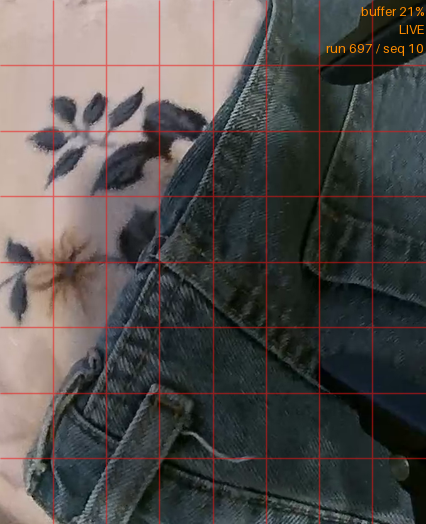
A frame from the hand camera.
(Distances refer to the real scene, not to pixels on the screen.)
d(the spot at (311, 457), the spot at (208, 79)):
18 cm
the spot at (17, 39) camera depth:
21 cm
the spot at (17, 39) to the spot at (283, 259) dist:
23 cm
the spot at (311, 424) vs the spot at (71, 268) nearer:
the spot at (311, 424)
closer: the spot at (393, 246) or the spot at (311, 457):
the spot at (311, 457)
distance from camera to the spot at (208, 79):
18 cm
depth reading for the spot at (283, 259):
13 cm
